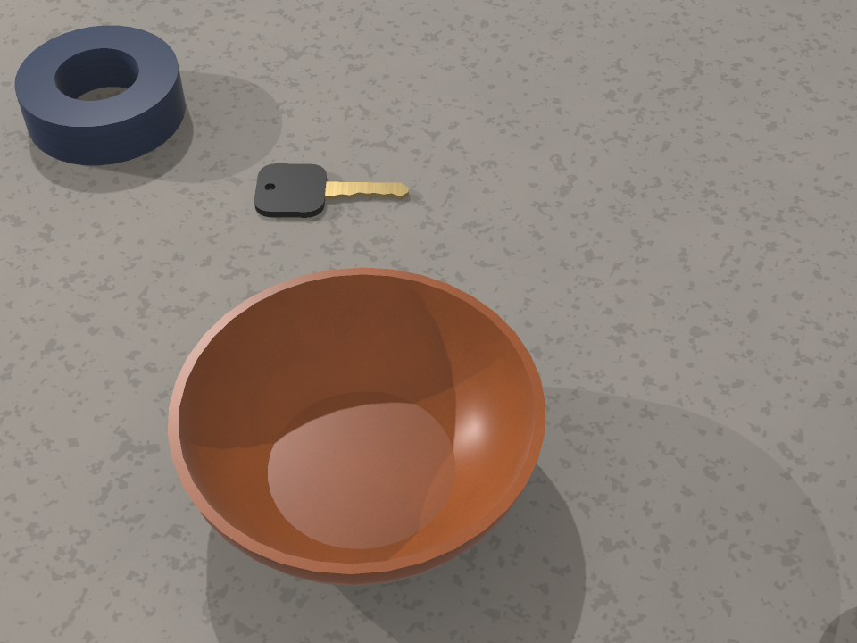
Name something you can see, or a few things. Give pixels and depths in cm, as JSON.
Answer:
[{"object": "bowl", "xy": [357, 425], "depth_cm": 38.0}]

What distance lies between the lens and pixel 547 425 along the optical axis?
385 mm

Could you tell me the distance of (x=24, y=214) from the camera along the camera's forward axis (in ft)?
1.46

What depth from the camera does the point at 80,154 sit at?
45.9cm

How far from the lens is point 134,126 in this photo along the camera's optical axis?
455 mm

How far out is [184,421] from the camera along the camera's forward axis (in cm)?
34.8

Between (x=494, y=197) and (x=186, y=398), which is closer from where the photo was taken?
(x=186, y=398)

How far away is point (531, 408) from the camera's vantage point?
0.35 m

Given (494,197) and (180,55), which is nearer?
(494,197)

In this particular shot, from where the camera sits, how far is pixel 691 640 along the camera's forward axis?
338 mm

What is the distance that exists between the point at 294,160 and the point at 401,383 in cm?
12.0

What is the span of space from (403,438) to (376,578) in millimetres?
68

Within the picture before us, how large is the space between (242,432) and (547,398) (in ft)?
0.32

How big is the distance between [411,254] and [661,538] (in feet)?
0.45

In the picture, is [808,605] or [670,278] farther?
[670,278]

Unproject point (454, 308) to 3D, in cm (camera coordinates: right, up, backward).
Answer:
(0.8, 0.4, -37.6)

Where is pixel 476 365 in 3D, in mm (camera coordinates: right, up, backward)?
(15, -14, -377)

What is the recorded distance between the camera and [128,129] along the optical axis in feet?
1.49
